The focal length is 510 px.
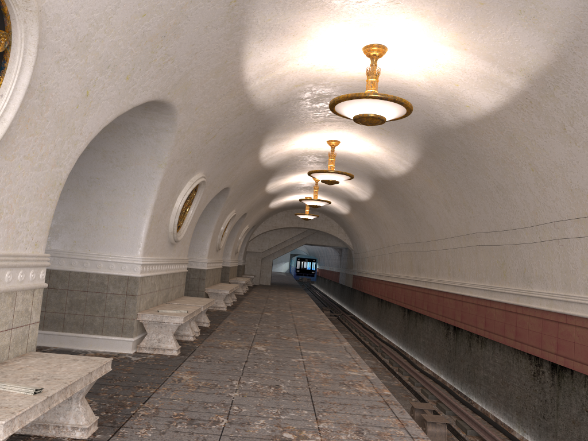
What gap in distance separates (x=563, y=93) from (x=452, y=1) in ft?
5.18

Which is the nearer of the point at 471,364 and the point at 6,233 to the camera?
the point at 6,233

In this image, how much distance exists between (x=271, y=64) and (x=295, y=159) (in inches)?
257

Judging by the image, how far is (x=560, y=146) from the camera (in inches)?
237

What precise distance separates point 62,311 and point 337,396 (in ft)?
12.1

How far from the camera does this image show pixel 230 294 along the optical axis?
1437cm

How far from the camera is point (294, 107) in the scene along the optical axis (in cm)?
824

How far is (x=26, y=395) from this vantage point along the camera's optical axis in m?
2.71

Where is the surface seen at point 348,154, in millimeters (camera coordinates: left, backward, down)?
(-1294, -12018, -1565)

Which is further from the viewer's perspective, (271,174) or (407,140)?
(271,174)

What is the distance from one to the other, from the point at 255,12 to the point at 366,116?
186 centimetres

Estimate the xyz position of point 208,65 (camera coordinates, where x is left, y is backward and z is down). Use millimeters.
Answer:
(878, -5207, -1582)

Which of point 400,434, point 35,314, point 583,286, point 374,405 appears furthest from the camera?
point 583,286

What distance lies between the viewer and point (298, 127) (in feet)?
31.6

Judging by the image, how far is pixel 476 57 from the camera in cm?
577

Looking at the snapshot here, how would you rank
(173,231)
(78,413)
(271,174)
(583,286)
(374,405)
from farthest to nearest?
(271,174) → (173,231) → (583,286) → (374,405) → (78,413)

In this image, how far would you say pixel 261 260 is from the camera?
27.1 metres

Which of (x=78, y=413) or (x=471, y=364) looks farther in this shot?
(x=471, y=364)

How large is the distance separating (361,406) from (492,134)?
4272 millimetres

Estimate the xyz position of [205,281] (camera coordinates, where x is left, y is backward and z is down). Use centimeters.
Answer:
(219, -1264, 150)

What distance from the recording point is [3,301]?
132 inches

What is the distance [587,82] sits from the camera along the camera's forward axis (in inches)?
196

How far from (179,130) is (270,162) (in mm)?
6028
